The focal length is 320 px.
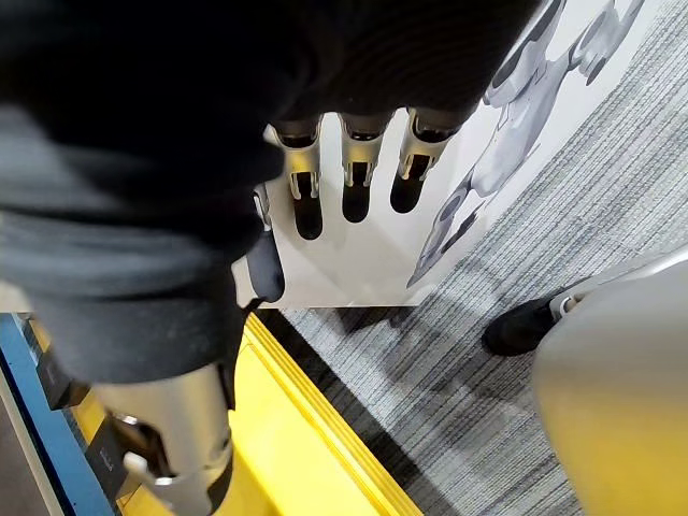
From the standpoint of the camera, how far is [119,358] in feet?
0.19

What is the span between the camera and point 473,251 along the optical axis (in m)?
0.54

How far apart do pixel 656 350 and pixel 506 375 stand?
1.374 ft

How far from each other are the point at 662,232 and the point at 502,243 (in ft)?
0.65

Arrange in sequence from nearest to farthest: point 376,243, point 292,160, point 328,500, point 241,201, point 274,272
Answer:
point 241,201
point 292,160
point 274,272
point 376,243
point 328,500

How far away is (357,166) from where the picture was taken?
136 millimetres

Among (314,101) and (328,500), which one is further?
(328,500)

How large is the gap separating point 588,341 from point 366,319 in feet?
1.47

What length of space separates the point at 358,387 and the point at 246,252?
0.61 m

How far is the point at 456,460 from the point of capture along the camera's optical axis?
0.54m

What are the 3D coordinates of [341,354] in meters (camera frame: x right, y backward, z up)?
(0.015, -0.638, -0.163)

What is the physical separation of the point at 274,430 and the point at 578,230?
20.73 inches

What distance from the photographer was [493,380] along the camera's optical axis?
525 millimetres

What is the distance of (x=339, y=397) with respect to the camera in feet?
2.10

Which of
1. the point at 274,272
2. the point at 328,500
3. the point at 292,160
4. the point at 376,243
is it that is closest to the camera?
the point at 292,160

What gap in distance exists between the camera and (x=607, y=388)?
0.16 m

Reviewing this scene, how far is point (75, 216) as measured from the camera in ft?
0.15

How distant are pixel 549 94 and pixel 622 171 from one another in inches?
11.67

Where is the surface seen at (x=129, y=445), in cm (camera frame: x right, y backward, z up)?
(-4.3, -6.9, -3.7)

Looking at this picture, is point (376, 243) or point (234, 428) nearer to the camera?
point (376, 243)

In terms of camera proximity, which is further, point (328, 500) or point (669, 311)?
point (328, 500)

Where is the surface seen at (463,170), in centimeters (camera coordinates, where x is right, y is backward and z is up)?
(10.5, -26.1, 8.1)

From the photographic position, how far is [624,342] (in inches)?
6.27
